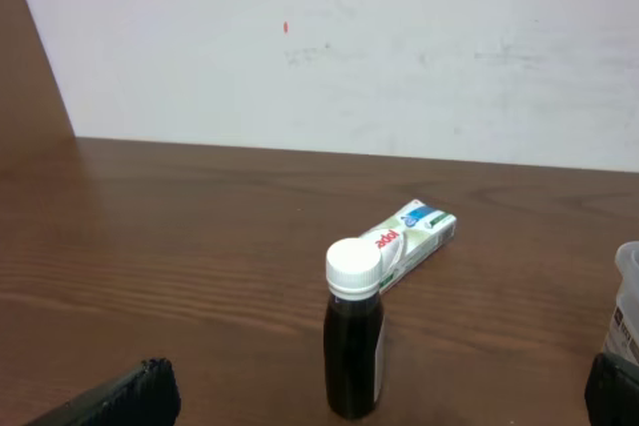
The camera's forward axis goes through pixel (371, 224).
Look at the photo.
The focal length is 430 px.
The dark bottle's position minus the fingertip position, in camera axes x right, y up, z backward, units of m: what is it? -0.007, -0.012, -0.139
